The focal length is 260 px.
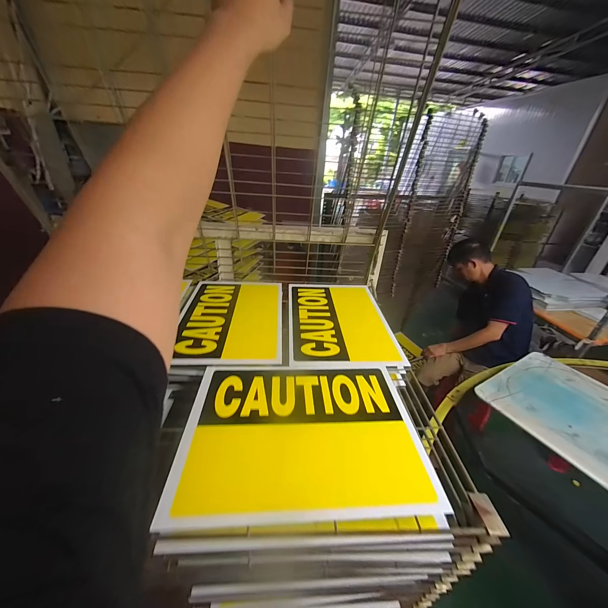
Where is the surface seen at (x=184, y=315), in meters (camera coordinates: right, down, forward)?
(-0.297, 0.028, 0.640)

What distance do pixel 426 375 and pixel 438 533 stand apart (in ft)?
4.74

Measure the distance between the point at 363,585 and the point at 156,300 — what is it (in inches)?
21.58

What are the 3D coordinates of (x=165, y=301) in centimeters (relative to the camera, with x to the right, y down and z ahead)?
(-9.7, -0.2, 18.1)

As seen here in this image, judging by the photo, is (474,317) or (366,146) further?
(474,317)

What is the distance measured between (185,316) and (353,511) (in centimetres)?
52.1

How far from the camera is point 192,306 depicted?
2.194ft

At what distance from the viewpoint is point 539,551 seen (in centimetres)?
122.4

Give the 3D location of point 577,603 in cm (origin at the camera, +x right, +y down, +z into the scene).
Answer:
(116.9, 128.0, 110.1)

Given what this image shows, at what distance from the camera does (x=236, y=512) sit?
0.32 meters

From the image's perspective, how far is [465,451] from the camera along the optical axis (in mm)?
1267

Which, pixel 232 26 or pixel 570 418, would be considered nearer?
pixel 232 26

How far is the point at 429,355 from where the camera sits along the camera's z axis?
64.55 inches

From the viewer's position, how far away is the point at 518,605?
3.799 ft

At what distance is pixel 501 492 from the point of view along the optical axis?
1239mm

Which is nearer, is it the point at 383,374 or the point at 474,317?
the point at 383,374

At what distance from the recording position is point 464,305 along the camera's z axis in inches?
63.90

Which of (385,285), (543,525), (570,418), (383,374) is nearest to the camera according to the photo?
(383,374)

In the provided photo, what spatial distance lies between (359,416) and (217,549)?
0.830 feet

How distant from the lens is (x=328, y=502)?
0.35 metres

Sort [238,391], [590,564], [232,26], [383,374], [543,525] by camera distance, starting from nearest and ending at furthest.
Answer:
[232,26] → [238,391] → [383,374] → [590,564] → [543,525]

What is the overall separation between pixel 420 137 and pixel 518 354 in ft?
4.51

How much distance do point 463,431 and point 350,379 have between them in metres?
1.15
